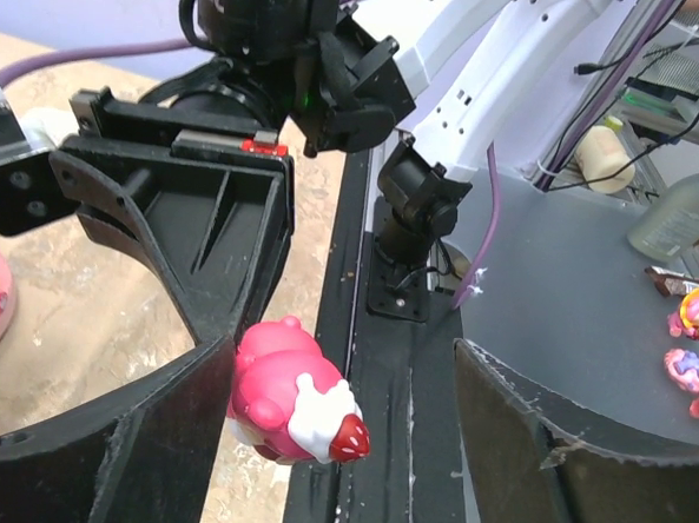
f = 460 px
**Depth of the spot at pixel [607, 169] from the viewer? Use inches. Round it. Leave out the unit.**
31

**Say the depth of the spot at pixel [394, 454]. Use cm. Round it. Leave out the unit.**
40

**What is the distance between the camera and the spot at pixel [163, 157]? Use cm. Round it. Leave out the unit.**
20

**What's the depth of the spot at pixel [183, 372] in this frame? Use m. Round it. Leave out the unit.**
0.11

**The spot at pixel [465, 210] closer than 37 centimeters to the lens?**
no

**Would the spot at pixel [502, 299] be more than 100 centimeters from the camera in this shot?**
no

